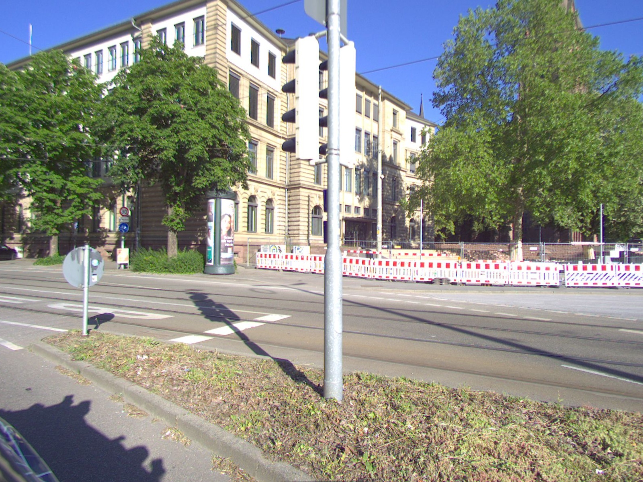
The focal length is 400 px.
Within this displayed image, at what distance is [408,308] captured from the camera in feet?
33.4

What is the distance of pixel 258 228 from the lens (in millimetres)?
33885

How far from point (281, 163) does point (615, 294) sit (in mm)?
27422

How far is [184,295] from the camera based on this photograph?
40.6ft

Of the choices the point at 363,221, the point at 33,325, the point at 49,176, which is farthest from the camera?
the point at 363,221

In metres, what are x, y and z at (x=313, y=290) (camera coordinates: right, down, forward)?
(-0.29, 1.81, 15.29)

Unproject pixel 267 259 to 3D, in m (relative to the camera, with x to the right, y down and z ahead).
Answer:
(-3.38, 1.14, 25.23)

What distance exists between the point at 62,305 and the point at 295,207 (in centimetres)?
2681

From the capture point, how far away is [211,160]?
2340 cm

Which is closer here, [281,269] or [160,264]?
[160,264]

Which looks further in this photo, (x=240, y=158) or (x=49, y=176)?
(x=49, y=176)

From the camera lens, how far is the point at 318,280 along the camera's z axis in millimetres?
19612

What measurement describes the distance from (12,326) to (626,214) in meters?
45.5

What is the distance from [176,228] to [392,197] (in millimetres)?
32832

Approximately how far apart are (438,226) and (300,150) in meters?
67.9

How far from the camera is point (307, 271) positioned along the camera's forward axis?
76.3ft

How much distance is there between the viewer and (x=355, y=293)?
14.2 meters

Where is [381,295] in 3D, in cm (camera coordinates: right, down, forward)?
(207, 181, 1382)

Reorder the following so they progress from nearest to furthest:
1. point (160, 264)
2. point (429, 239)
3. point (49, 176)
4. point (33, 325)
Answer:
point (33, 325)
point (160, 264)
point (49, 176)
point (429, 239)

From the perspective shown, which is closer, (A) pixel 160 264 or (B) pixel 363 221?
(A) pixel 160 264

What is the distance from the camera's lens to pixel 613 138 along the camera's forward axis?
28289 mm

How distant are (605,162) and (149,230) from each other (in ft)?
107

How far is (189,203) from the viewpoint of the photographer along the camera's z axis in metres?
22.7
